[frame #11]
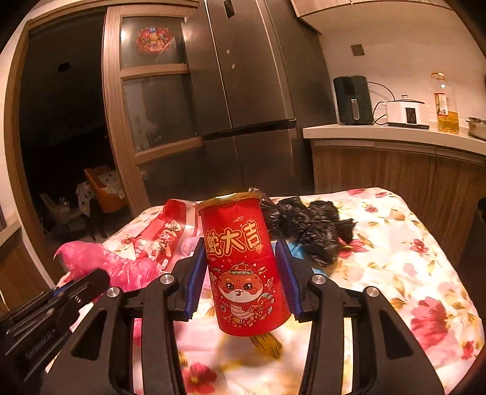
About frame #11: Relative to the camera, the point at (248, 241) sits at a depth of 9 cm.
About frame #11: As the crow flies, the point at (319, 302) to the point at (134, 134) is 127 cm.
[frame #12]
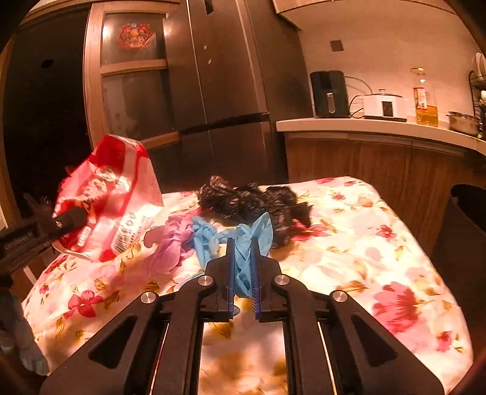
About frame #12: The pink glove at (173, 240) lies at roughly 25 cm from the camera.
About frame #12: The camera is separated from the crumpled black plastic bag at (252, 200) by 28 cm.
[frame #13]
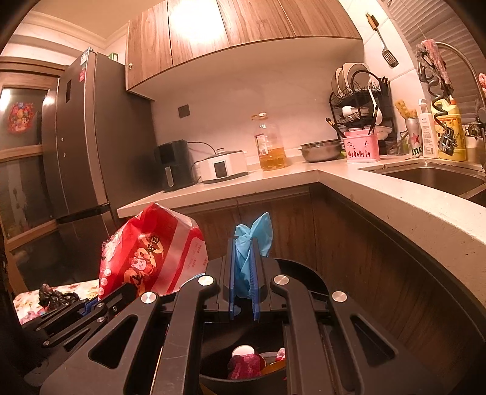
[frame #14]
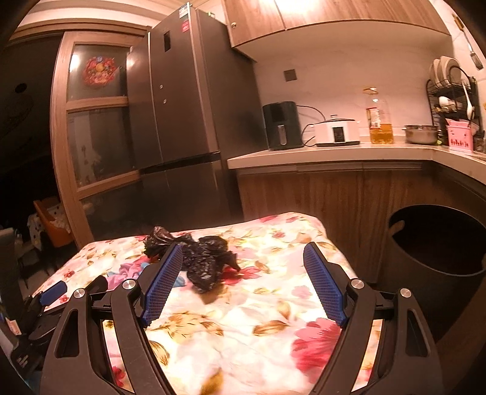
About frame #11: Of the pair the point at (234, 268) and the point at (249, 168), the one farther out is the point at (249, 168).
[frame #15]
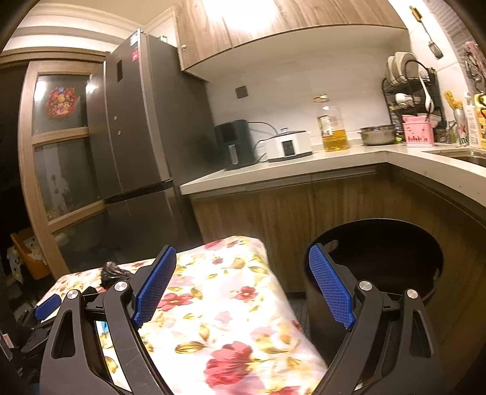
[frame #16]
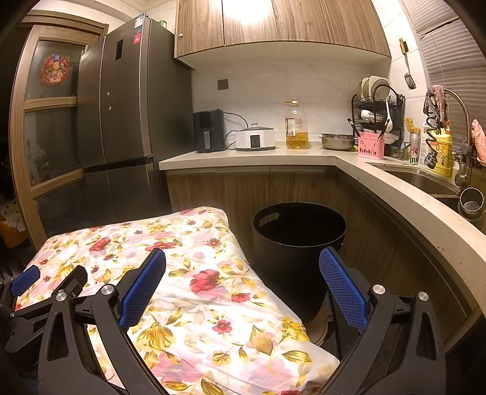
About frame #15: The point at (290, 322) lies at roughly 23 cm from the camera.
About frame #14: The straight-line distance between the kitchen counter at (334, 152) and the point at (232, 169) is 51 cm.
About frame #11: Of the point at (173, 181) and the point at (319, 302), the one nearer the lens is the point at (319, 302).
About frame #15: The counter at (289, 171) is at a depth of 75 cm.
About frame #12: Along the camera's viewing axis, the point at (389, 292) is 14 cm out.
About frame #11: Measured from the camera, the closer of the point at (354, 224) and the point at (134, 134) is the point at (354, 224).
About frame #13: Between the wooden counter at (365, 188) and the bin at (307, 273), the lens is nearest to the bin.
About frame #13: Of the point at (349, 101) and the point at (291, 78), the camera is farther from the point at (291, 78).
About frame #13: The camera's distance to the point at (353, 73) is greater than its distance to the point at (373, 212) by 42 cm.
